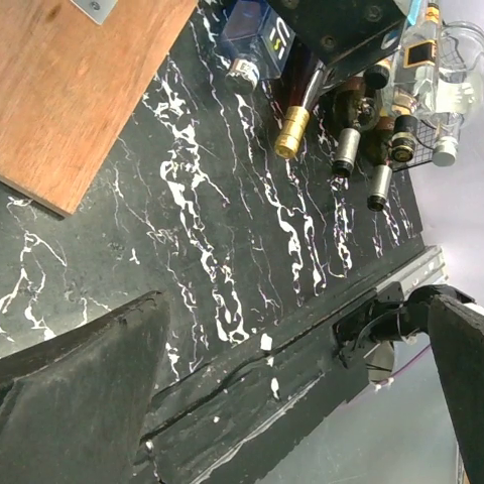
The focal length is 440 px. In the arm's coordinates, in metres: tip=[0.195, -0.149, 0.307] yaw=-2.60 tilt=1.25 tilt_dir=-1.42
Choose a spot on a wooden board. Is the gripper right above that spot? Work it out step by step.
Wooden board: pixel (16, 81)
Going straight down, the gripper lands at: (17, 315)
Error right in the image ≈ -0.027 m
Error up in the image ≈ 0.184 m
Image right, in the arm's axes = (cos(yaw), sin(yaw)) = (cos(-2.60), sin(-2.60)) = (-0.857, -0.516)
Image up, in the arm's axes = (-sin(yaw), cos(yaw)) = (0.516, -0.857)
Move = error right × image right + error up × image up = -0.027 × (-0.857, -0.516) + 0.184 × (0.516, -0.857) = (0.118, -0.144) m
Target = tip + move = (0.195, -0.149) + (0.118, -0.144) = (0.313, -0.293) m
Distance to move = √(0.118² + (-0.144)²) = 0.186 m
Lined up (within 0.02 m)? 0.186 ≥ 0.02, so no
